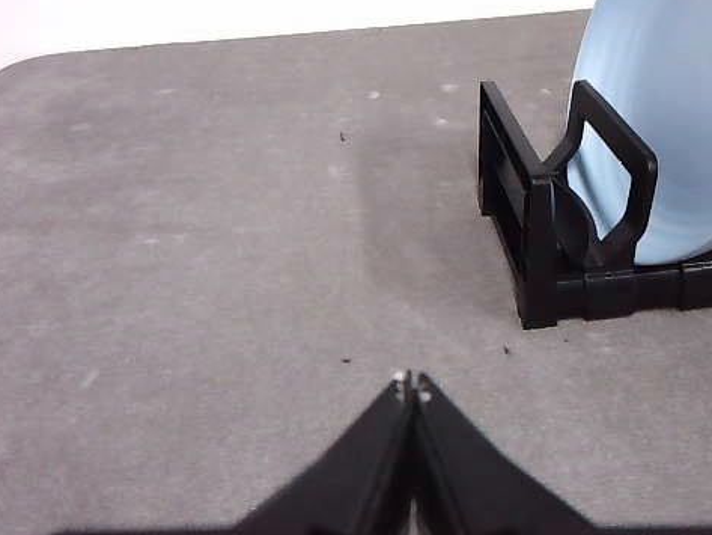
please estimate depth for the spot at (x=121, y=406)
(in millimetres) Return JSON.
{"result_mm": 304}
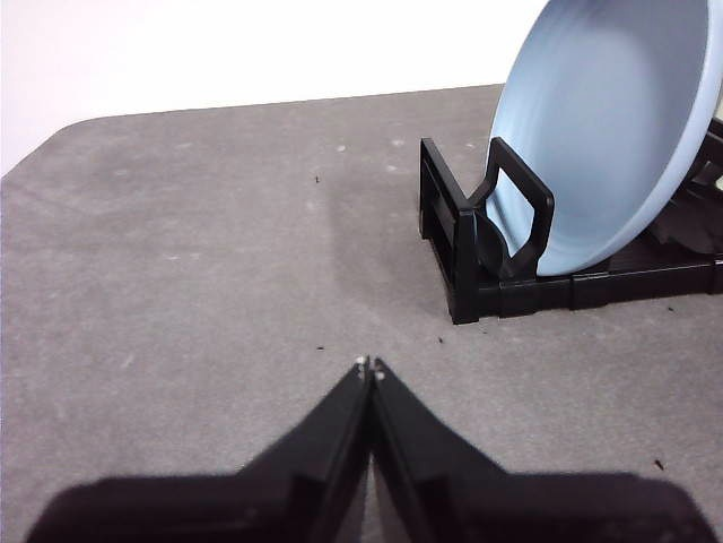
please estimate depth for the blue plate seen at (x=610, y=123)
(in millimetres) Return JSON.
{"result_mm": 315}
